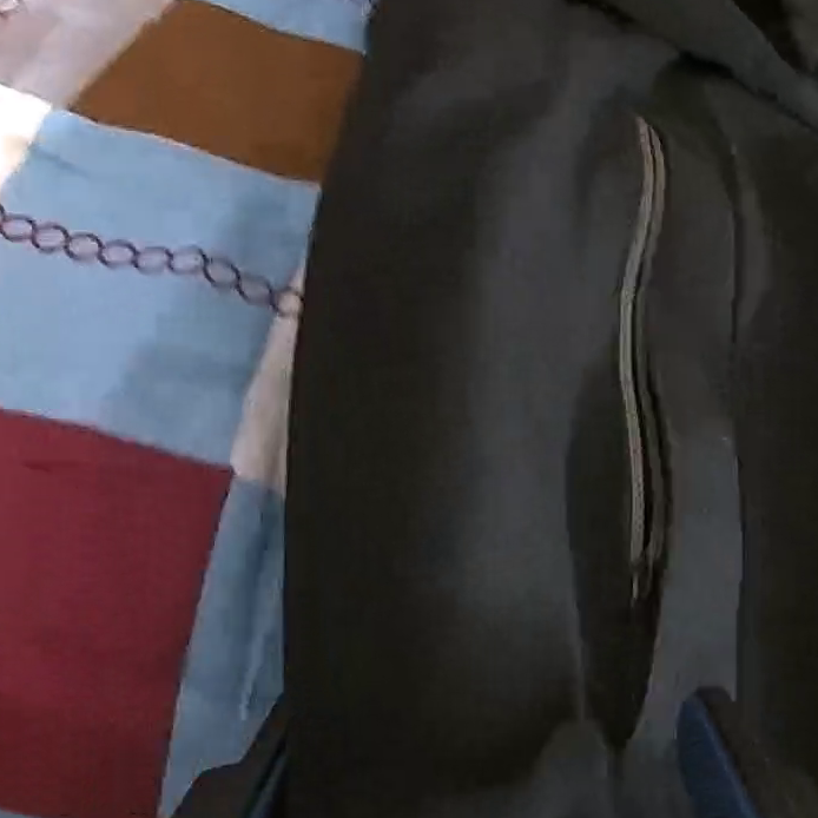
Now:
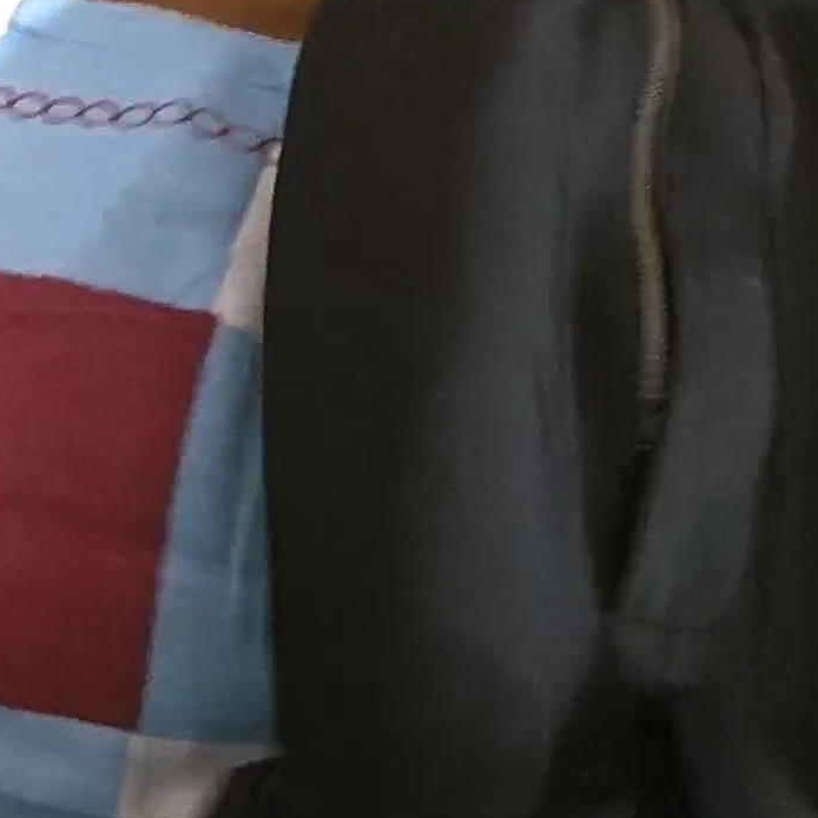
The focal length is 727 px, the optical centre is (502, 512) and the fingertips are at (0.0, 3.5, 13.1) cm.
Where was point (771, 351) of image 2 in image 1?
[741, 506]
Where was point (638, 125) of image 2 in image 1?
[623, 287]
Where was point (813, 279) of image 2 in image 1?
[780, 432]
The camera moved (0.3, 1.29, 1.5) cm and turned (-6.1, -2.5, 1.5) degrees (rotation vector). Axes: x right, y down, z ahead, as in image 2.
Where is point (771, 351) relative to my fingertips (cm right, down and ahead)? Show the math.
In image 1: (741, 506)
Lens distortion: too large to triangulate
Depth ≈ 13.8 cm
Right of the camera ≈ 5.5 cm
Down from the camera ≈ -3.3 cm
Offset = (right, down, depth) - fingertips = (5.5, -3.3, 13.8) - (0.0, 3.5, 13.1) = (5.5, -6.8, 0.7) cm
Between the fingers? no
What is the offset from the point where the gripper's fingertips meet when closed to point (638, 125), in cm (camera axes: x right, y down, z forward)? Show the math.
In image 1: (623, 287)
Lens distortion: too large to triangulate
Depth ≈ 14.2 cm
Right of the camera ≈ 3.0 cm
Down from the camera ≈ -8.5 cm
Offset = (right, down, depth) - fingertips = (3.0, -8.5, 14.2) - (0.0, 3.5, 13.1) = (3.0, -12.0, 1.1) cm
Between the fingers? no
